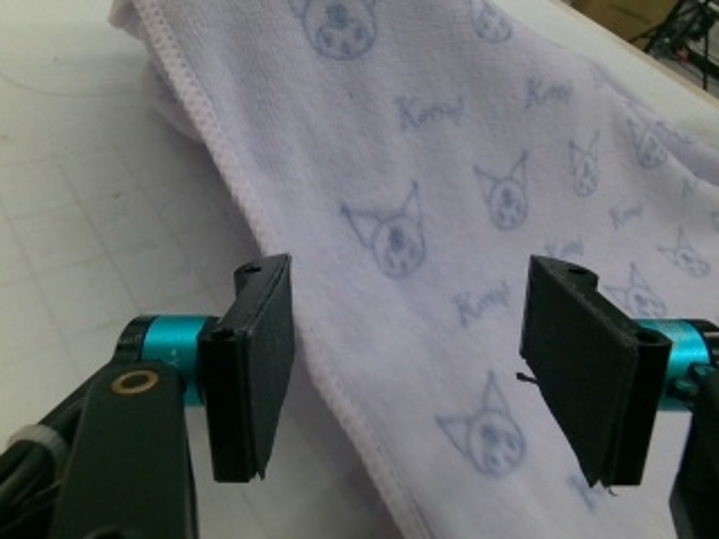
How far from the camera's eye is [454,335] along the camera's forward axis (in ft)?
0.48

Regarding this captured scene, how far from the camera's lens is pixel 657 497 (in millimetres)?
138

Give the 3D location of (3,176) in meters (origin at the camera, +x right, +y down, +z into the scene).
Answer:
(-0.114, -0.030, 0.155)

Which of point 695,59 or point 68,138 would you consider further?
point 695,59

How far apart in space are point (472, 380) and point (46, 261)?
12.5 cm

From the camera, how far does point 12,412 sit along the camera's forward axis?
0.11 metres

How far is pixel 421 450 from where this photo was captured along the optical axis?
0.356 ft

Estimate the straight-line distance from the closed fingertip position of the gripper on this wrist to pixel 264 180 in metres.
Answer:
0.05

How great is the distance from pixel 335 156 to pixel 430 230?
0.04 meters

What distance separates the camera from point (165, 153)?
0.597 ft

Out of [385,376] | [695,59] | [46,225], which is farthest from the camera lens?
[695,59]

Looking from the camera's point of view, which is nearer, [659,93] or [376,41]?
[376,41]

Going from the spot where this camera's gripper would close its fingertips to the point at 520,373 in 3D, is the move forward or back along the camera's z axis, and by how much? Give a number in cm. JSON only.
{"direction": "forward", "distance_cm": 2.8}

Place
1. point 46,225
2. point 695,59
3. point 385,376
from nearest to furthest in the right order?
point 385,376, point 46,225, point 695,59

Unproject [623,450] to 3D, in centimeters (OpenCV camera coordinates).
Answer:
(3.8, 2.6, 6.9)

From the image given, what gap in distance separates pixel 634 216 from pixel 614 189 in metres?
0.02

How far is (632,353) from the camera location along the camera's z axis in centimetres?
6.8

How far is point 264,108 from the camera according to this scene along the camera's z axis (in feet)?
0.47

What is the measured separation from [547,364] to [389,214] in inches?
3.33

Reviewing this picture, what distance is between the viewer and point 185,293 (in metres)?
0.15

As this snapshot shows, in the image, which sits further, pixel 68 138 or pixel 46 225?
pixel 68 138

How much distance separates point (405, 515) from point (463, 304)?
77mm

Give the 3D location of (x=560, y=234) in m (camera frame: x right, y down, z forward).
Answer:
(0.081, -0.014, 0.196)

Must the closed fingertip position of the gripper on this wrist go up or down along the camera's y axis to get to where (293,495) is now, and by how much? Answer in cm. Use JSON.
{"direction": "down", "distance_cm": 4.7}

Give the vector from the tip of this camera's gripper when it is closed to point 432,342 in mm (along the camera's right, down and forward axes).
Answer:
(10, 13, 25)

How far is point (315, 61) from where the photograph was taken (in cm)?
15.9

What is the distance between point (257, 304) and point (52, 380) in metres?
0.07
